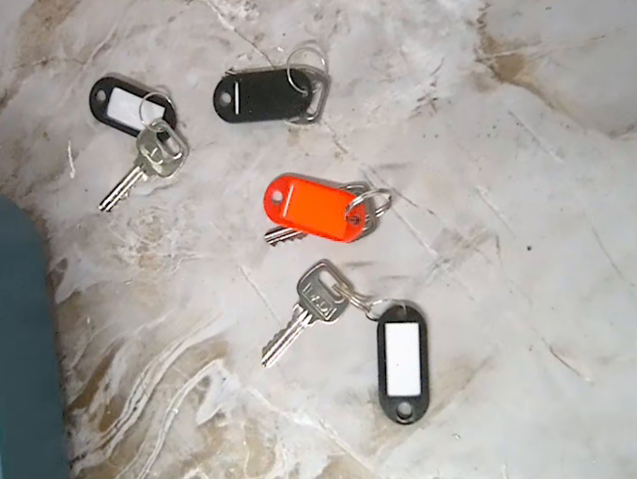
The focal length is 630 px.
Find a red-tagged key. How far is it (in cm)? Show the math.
Position in the image: (318, 209)
Endpoints: (264, 197), (371, 220)
Size in pixels = sqrt((371 - 264)**2 + (220 - 197)**2) = 109 px
Real size ~ 5.2 cm
Depth = focal length * real size / size in pixels = 630 * 5.2 / 109 = 30.1 cm
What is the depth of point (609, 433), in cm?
25.9
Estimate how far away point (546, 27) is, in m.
0.272
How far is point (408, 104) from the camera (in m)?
0.284
